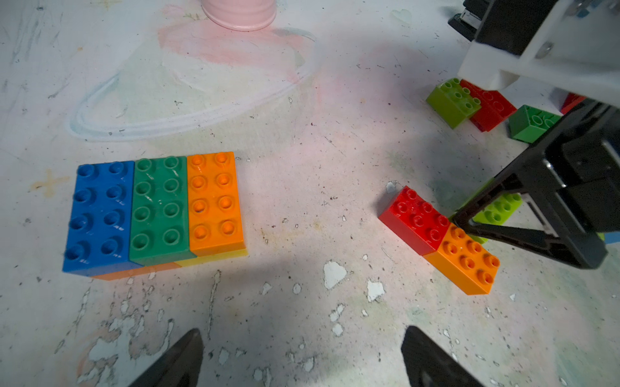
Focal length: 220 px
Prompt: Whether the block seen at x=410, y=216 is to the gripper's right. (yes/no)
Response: Yes

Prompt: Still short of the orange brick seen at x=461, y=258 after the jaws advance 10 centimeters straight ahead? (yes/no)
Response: No

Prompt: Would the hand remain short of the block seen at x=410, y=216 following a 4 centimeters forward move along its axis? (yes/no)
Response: Yes

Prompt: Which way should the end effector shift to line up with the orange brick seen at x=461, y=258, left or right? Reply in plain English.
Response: Right for the orange brick seen at x=461, y=258.

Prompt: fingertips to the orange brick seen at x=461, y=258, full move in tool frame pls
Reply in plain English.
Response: It's 12.5 centimeters right, 2.3 centimeters down and 7.3 centimeters forward.

